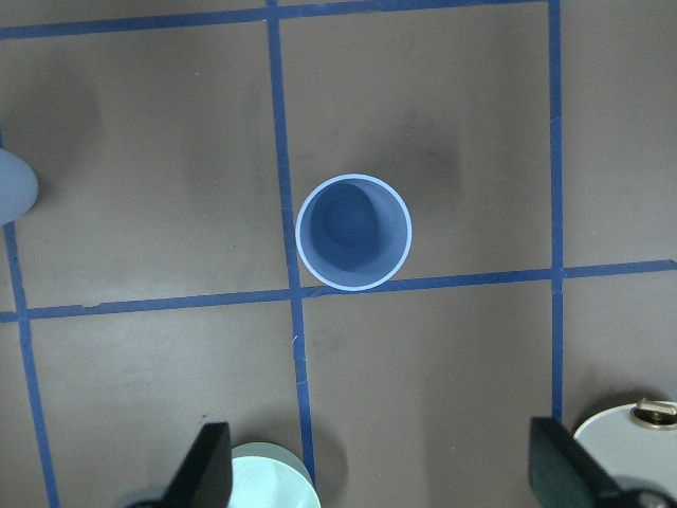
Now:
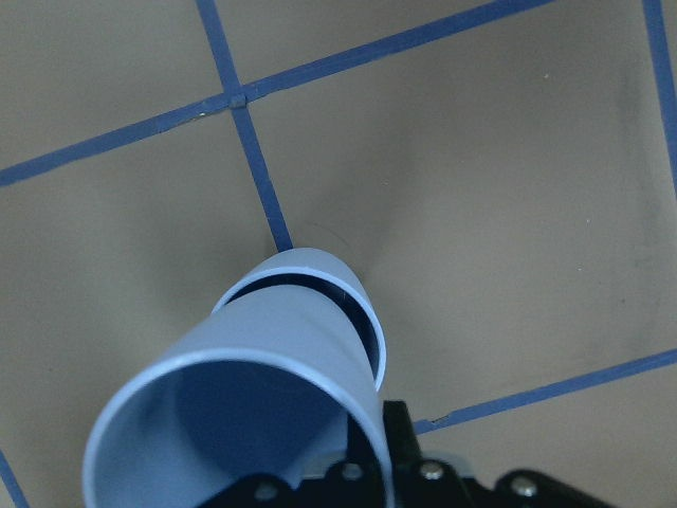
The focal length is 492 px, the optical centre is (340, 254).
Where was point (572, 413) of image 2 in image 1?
[189, 323]
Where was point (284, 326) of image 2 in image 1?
out of view
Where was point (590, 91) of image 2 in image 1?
[224, 91]
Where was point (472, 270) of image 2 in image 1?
[128, 198]
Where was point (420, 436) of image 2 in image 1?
[73, 317]
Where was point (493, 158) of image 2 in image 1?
[152, 121]
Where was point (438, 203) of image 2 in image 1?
[110, 144]
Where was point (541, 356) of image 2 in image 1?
[170, 274]
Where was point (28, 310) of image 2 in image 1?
out of view
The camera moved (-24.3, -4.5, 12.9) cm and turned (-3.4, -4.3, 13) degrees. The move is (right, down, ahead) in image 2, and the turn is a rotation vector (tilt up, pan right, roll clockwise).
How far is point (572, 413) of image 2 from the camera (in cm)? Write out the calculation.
Same point in image 1: (189, 323)
Lens distortion: small
Corrected for the turn = (189, 323) rotated by (3.4, 4.3, -13) degrees = (245, 320)
Shift in x = 245 - 572 = -327 px
Pixels from centre = 245 - 340 = -95 px
Depth = (focal length * move right - pixels from centre * move ahead) / shift = (492 * (-24.3) - (-95) * 12.9) / (-327) = (-11955.6 - (-1225.5)) / (-327) = -10730.1 / (-327) = 32.8 cm
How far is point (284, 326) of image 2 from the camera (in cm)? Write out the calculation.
Same point in image 1: out of view, so can't triangulate
Estimated depth ≈ 14.3 cm
